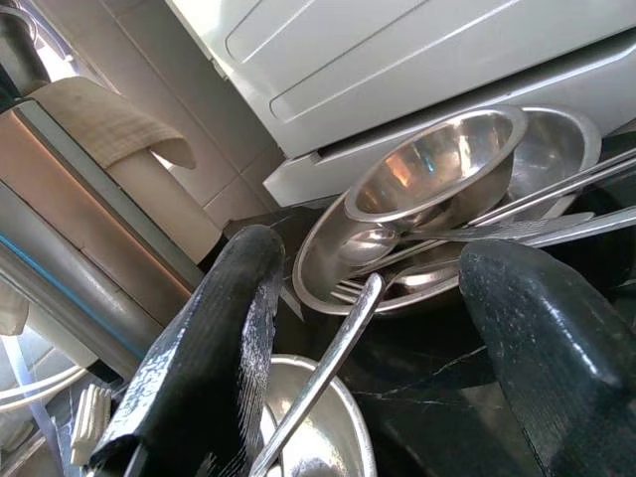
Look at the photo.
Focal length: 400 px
is the spoon handle seen at <330, 367> further away than 10 centimetres from cam
Reply YES or NO.
Answer:
YES
Is it point <510, 262> or point <70, 84> that's closer to the camera?
Answer:
point <510, 262>
Tell me which of point <313, 53> and point <42, 265> is more distant from the lens.
Answer:
point <313, 53>
How do point <90, 232> and point <618, 24> compare, which is closer to the camera?
Answer:
point <618, 24>
If I'm looking through this camera, how far away is point <365, 244>, in cm?
Answer:
about 28.3 centimetres
